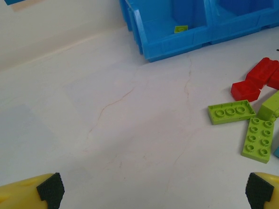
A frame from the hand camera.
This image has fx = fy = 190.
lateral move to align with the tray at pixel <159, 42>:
Right: 15 mm
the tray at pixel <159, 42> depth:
367 mm
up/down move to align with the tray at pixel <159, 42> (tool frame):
Up: 39 mm
